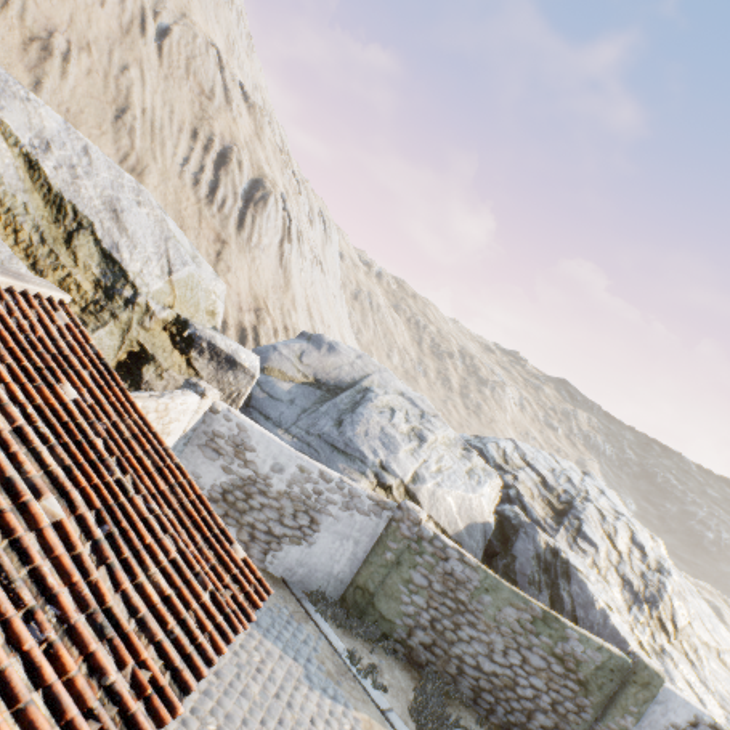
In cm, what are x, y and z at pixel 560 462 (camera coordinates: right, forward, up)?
(973, 2594, -493)

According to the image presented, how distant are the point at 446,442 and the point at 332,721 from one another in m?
10.3

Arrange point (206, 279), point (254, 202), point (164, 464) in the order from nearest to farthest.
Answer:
point (164, 464)
point (206, 279)
point (254, 202)

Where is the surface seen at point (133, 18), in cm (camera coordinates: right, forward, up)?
(-1739, 3869, 2592)

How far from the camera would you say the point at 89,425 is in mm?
4755

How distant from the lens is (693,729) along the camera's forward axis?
11.6m

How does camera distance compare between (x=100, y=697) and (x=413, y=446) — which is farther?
(x=413, y=446)

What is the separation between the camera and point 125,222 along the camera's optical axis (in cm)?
1296

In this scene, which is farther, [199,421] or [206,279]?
[206,279]

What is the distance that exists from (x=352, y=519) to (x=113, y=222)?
30.9 ft

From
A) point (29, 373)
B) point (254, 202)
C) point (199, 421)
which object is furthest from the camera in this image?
point (254, 202)

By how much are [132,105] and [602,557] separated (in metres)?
37.2

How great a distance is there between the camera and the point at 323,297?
166ft

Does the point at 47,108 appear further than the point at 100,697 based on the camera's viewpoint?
Yes

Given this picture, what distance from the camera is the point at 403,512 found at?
12598 millimetres

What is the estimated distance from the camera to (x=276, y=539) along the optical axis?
12.5m

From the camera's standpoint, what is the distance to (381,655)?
39.2ft

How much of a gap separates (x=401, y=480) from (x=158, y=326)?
7565 millimetres

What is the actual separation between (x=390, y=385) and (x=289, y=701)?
12.5 m

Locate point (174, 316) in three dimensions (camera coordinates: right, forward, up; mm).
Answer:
(-4787, 12679, 1185)

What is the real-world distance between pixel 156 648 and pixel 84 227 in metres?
10.9

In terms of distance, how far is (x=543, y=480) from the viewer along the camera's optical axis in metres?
22.3

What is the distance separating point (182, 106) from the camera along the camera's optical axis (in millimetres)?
39186
